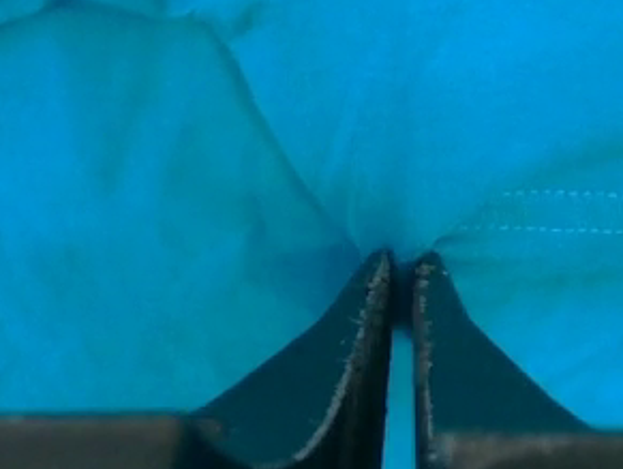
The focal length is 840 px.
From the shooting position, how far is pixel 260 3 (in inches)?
5.49

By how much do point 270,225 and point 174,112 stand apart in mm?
26

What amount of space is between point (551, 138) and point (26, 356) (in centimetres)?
10.1

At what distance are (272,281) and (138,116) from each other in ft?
0.12

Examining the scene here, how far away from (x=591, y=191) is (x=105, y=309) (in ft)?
0.30

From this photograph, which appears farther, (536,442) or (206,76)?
(206,76)

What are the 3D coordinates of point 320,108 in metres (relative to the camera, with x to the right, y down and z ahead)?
(0.002, -0.022, 0.144)

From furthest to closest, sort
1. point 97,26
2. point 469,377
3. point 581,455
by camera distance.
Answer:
point 97,26 > point 469,377 > point 581,455

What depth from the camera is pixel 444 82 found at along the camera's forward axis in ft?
0.47

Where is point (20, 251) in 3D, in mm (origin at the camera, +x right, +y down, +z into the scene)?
(-50, 3, 154)

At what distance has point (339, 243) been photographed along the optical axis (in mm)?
154

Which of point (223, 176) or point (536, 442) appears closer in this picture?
point (536, 442)

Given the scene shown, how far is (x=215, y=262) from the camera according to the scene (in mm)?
155

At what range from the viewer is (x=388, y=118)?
144mm

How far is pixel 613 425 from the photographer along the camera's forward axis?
0.16m

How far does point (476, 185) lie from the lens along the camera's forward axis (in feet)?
0.48

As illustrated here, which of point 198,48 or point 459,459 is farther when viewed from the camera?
point 198,48

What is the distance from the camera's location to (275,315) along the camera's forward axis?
158 mm

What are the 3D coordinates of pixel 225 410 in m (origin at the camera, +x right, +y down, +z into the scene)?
(-0.008, 0.017, 0.087)

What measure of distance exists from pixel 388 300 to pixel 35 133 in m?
0.07

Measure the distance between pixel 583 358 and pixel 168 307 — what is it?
79 millimetres

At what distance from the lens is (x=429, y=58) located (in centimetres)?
14.1

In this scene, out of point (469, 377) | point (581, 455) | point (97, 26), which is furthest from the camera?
point (97, 26)
